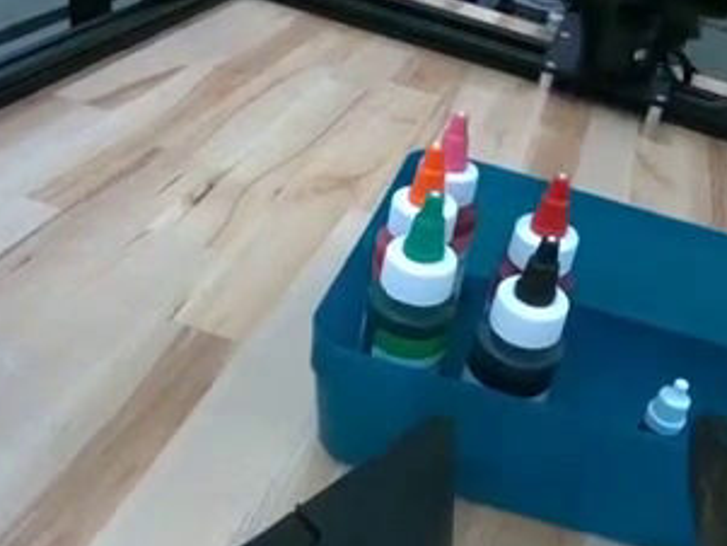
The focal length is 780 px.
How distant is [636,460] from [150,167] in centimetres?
35.2

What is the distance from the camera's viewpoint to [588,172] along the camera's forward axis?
606mm

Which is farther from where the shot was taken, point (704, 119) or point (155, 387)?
point (704, 119)

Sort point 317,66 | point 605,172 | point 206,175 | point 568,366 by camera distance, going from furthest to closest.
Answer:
point 317,66 > point 605,172 > point 206,175 > point 568,366

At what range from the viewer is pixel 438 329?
0.974 feet

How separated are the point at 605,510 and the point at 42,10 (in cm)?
328.3

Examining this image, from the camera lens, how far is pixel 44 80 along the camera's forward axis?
0.577 m

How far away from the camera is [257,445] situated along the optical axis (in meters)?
0.339

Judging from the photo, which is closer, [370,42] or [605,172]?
[605,172]

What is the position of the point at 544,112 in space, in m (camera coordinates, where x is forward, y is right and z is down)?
(0.692, 0.163, -0.144)

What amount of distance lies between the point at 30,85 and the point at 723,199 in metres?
0.511

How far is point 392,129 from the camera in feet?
2.004

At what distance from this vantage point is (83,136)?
20.87 inches

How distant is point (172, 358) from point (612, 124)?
0.482m

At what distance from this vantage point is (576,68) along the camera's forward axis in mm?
731

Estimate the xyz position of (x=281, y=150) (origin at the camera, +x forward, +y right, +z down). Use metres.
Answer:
(0.557, -0.052, -0.082)

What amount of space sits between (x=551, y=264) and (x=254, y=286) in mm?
195

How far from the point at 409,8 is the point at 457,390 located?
1.989 feet

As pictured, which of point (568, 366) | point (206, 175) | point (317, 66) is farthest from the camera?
point (317, 66)

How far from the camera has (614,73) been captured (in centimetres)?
72.8

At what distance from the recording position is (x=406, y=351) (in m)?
0.299

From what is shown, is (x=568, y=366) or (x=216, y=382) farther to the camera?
(x=568, y=366)

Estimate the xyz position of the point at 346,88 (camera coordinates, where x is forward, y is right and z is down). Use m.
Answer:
(0.663, -0.010, -0.151)
